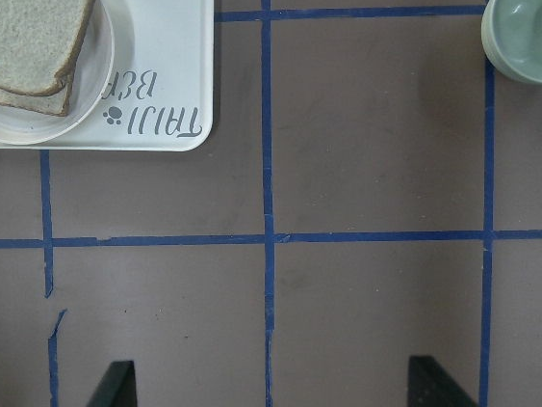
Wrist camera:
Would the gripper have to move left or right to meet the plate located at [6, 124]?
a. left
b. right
a
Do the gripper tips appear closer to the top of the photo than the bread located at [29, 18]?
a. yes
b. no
b
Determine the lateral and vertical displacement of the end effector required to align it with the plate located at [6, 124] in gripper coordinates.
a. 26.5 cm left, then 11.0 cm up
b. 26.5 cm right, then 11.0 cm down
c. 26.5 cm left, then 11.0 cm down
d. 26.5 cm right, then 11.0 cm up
a
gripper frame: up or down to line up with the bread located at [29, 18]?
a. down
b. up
b
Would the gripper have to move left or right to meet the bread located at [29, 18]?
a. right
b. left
b
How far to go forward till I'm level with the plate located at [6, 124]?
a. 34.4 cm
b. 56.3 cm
a
